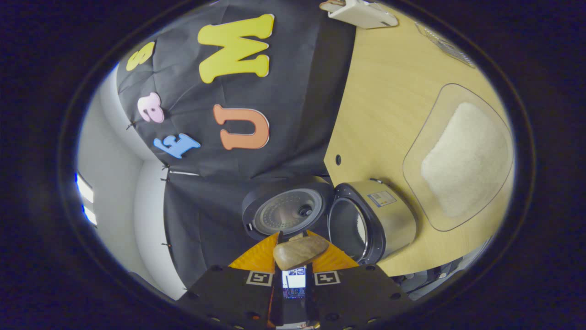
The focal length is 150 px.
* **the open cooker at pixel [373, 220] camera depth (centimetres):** 28.2
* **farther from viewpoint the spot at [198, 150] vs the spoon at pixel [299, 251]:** spot at [198, 150]
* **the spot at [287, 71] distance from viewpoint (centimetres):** 47.6
